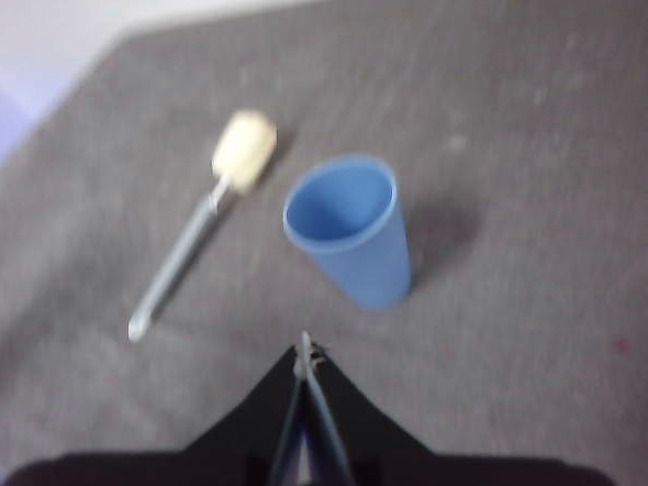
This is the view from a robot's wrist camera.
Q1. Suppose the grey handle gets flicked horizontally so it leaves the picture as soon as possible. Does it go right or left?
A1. left

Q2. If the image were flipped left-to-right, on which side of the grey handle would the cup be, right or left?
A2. left

